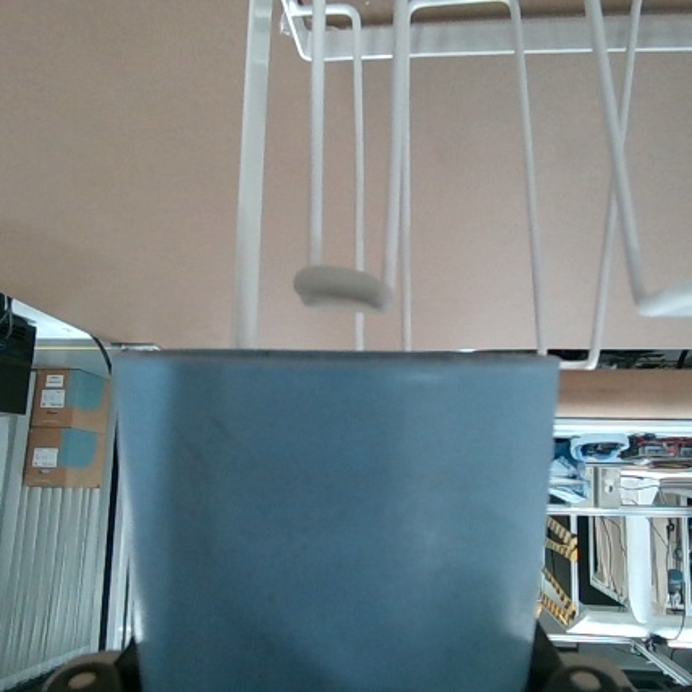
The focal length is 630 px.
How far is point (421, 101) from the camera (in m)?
0.324
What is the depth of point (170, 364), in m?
0.083
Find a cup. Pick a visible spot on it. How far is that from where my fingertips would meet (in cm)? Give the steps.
Where the fingertips would meet: pixel (350, 631), depth ≈ 16.4 cm
Cup: pixel (337, 558), depth ≈ 8.5 cm
Forward = object depth - fingertip depth = 8.5 - 16.4 = -7.9 cm
Right of the fingertips ≈ 0.3 cm
Down from the fingertips ≈ -4.0 cm
Total distance = √(forward² + right² + down²) = √((-7.9)² + 0.3² + (-4.0)²) = 8.9 cm
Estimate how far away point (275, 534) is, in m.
0.084
